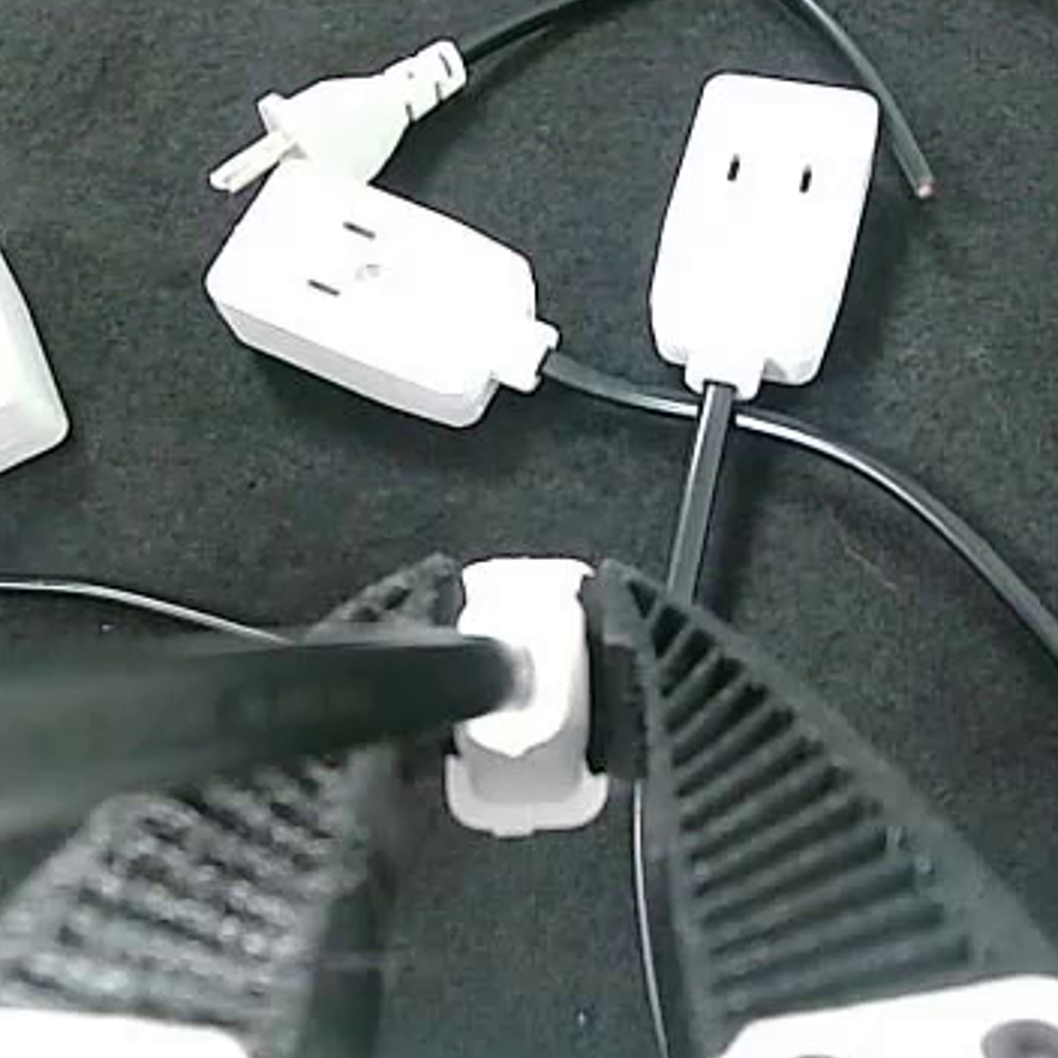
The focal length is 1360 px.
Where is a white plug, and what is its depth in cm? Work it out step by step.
Pixel: (533, 713)
Endpoints: (508, 561), (531, 834)
Span in pixels = √((531 − 508)² + (834 − 561)²) = 274 px
Physical span ≈ 2.6 cm
Depth = focal length × physical span ÷ span in pixels = 1360 × 2.6 ÷ 274 = 12.9 cm
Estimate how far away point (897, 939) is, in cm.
8.6
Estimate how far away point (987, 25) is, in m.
0.249
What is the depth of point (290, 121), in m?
0.237
